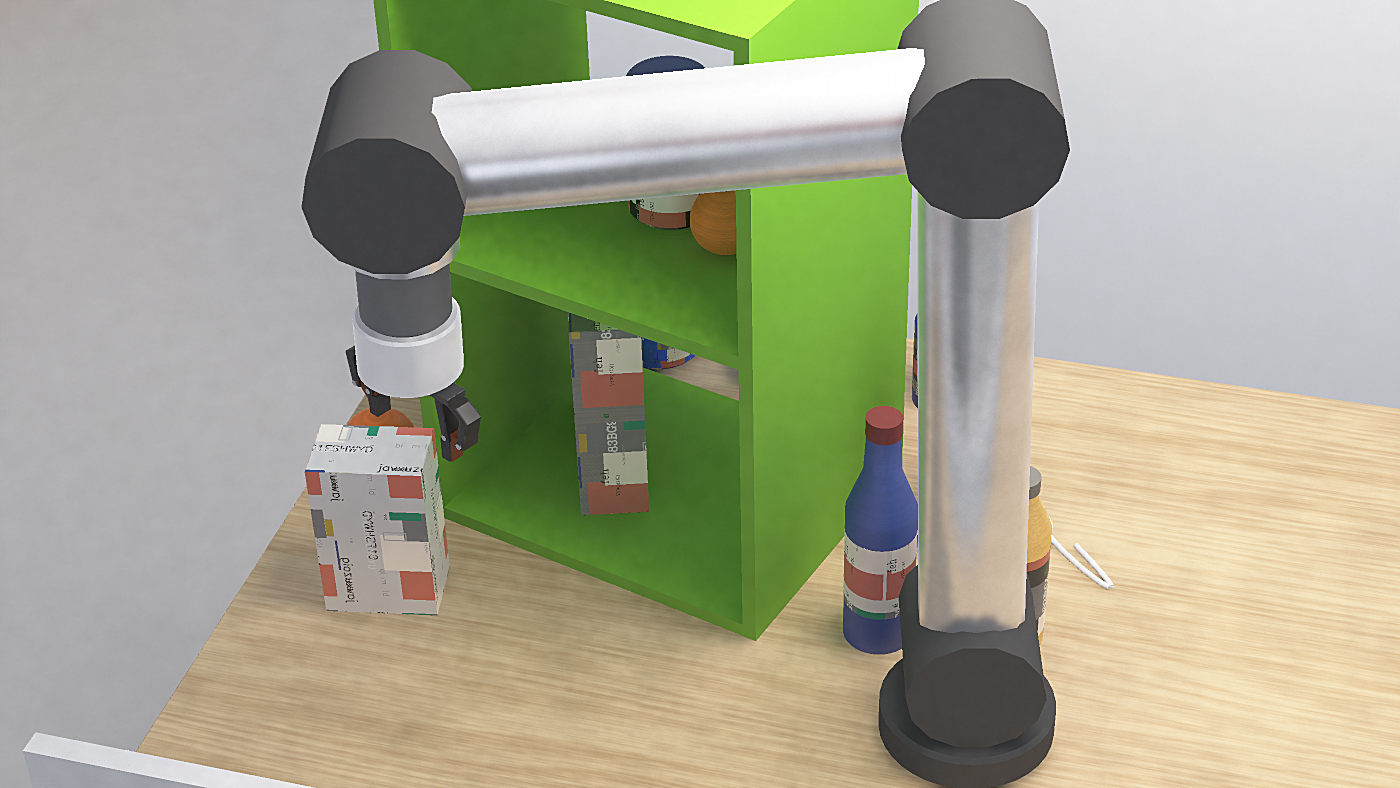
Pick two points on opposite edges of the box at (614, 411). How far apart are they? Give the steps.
Actual size ≈ 6.1 cm
Endpoints: (574, 414), (644, 410)
Apparent size = sqrt((644 - 574)^2 + (414 - 410)^2) = 70 px
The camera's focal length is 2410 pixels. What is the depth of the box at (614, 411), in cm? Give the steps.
Depth = focal length * actual size / apparent size = 2410 * 6.1 / 70 = 210.0 cm
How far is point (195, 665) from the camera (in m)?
2.046
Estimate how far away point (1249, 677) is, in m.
2.006
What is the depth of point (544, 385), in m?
2.280
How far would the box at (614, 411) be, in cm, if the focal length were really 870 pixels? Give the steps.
Depth = focal length * actual size / apparent size = 870 * 6.1 / 70 = 75.8 cm
